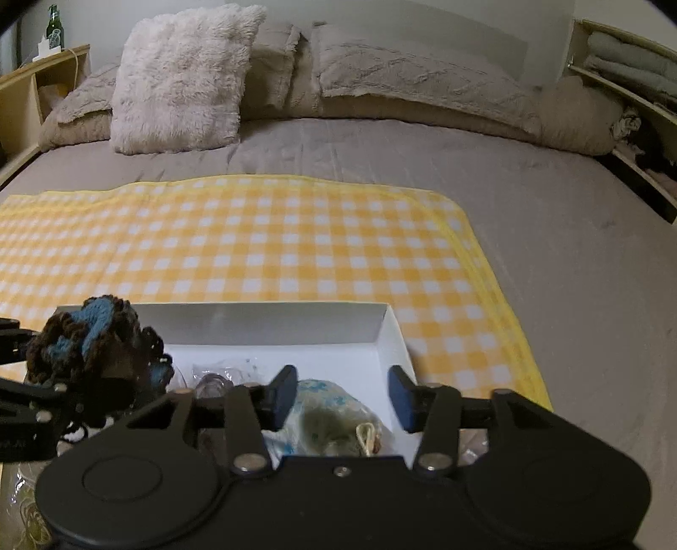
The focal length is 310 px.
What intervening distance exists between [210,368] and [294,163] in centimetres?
40.5

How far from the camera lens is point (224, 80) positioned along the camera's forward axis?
50.5 centimetres

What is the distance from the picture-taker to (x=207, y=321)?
0.803 feet

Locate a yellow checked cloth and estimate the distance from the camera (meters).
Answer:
(262, 246), 0.362 meters

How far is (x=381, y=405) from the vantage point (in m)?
0.24

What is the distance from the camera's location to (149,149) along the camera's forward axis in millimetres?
541

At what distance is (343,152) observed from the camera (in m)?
0.57

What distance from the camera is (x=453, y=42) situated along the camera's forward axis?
84.4cm

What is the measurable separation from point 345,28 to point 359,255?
0.87 metres

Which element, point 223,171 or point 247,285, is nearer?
point 247,285

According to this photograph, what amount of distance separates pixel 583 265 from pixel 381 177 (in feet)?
1.24

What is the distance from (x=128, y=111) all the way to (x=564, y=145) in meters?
1.28

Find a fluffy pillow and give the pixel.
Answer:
[182, 81]

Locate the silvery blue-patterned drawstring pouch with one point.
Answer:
(334, 427)

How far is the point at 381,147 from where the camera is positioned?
609mm

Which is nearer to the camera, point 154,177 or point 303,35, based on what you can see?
point 154,177

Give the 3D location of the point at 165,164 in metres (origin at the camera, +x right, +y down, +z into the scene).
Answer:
(-0.355, -0.254, 0.509)

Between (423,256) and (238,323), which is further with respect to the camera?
(423,256)

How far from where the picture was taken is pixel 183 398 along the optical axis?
8.0 centimetres

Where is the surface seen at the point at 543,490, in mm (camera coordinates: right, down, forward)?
(36, 36, 41)

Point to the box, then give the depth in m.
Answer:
(262, 326), 0.254 m

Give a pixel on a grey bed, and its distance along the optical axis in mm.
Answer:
[571, 262], 409 mm
